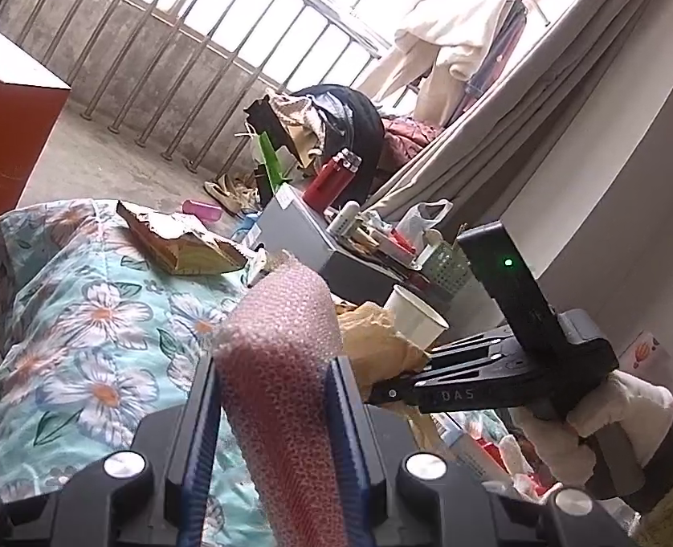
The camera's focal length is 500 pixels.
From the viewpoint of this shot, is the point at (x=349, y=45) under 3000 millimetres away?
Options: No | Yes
Yes
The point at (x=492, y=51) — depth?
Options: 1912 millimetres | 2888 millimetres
1912 millimetres
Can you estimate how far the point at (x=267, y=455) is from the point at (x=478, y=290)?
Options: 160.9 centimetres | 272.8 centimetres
160.9 centimetres
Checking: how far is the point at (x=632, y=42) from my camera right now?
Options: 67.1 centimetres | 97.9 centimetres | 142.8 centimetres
142.8 centimetres
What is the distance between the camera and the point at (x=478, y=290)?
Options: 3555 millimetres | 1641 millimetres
1641 millimetres
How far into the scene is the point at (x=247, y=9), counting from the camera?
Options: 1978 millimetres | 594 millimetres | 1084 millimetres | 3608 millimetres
1978 millimetres
